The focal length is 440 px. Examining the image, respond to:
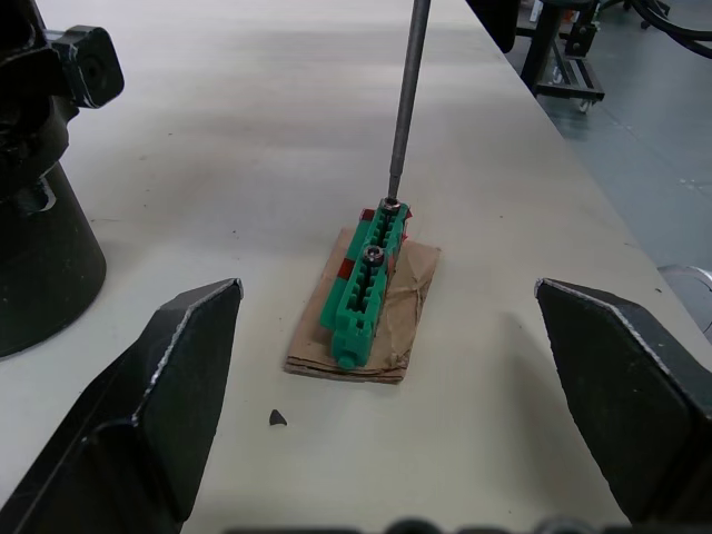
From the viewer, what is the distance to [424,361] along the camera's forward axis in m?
0.104

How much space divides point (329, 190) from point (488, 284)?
0.064m

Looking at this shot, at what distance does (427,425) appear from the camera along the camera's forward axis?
0.093 m

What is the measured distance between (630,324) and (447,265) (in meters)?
0.061

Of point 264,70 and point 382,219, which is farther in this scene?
point 264,70

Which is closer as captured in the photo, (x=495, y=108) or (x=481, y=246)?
(x=481, y=246)

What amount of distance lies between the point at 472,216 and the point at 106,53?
4.27 inches

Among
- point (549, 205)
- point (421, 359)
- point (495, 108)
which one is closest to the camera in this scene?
point (421, 359)

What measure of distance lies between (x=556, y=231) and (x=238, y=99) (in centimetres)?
15.1

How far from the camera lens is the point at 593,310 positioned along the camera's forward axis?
7.7 centimetres

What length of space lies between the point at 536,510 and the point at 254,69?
23.0cm

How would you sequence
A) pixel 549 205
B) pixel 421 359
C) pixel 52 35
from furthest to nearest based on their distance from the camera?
pixel 549 205, pixel 421 359, pixel 52 35

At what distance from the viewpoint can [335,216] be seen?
0.142m

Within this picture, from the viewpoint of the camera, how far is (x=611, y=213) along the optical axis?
147 mm

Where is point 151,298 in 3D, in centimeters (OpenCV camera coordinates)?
(-5.4, 0.8, 11.5)

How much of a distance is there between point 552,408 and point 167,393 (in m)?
0.079

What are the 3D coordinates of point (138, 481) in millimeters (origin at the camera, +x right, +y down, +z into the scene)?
(-29, 29, 58)

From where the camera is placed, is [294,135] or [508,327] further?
[294,135]

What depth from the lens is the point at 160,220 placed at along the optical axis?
0.452 feet

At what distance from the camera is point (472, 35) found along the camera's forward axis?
28.8cm

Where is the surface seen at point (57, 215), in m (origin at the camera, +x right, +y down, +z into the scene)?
(-0.068, -0.012, 0.098)

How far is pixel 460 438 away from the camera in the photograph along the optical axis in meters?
0.091

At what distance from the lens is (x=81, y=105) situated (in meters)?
0.082
